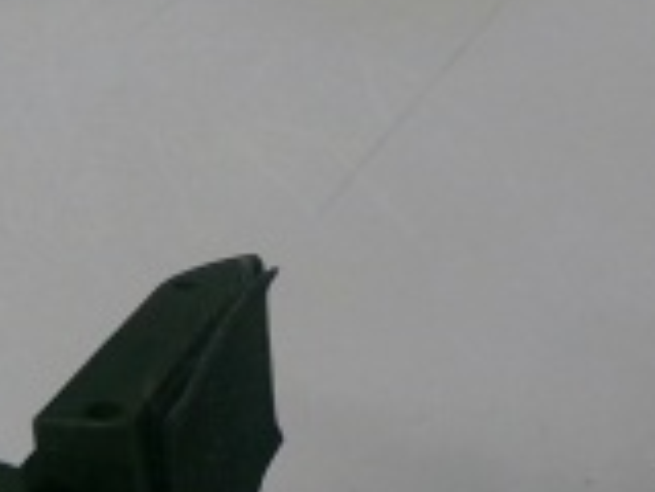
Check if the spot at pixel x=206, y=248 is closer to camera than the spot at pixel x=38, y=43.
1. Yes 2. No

1

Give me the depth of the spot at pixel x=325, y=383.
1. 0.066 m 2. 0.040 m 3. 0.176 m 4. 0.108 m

3

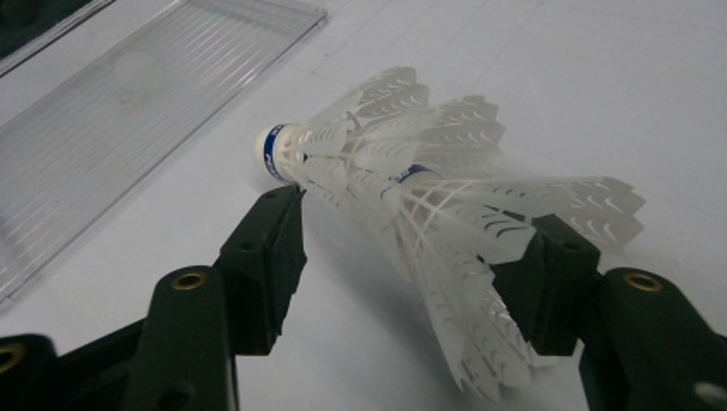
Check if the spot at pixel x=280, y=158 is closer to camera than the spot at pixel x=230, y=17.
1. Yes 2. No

1

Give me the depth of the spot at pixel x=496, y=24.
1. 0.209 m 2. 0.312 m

1

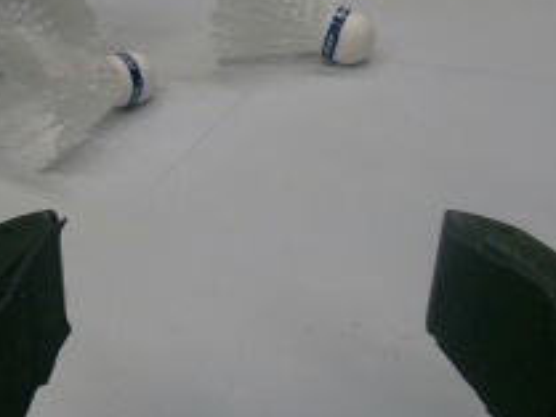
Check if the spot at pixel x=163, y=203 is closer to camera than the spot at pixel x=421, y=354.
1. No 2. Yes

1

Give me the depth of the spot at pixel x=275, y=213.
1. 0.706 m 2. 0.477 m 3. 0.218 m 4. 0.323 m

3

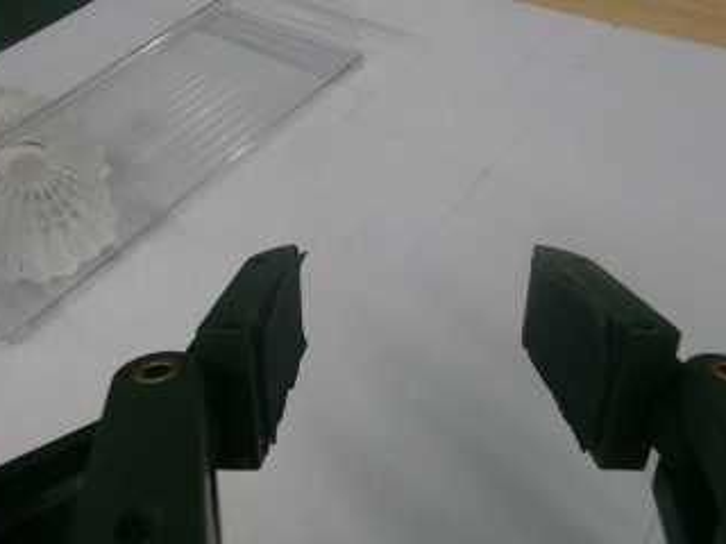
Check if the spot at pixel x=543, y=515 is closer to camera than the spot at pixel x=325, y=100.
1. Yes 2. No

1

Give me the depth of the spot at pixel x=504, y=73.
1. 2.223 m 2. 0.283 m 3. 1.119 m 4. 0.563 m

2

